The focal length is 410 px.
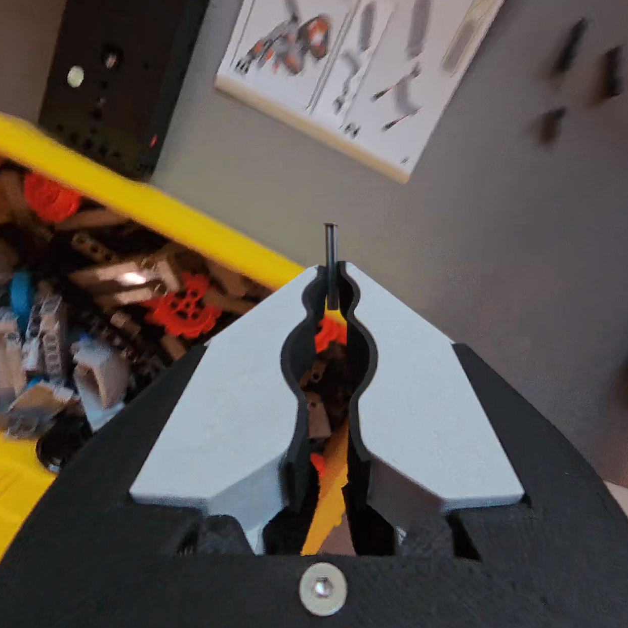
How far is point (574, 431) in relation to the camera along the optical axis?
289mm

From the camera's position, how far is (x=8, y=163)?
24.4cm

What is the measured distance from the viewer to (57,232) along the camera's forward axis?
0.25 meters

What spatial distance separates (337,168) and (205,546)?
8.81 inches

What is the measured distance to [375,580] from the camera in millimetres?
51

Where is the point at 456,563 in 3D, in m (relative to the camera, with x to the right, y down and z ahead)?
(0.019, 0.032, 0.052)

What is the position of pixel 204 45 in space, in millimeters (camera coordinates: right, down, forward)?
(-61, -152, 230)

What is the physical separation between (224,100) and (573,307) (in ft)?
0.84

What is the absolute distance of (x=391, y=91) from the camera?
0.746 feet

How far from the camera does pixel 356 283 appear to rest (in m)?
0.12

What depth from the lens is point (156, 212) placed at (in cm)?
17.5

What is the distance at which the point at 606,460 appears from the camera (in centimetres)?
29.5

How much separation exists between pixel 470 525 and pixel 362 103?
0.23m

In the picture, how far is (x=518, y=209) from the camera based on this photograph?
0.800 feet

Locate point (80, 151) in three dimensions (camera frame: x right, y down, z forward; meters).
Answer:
(-0.128, -0.091, 0.230)
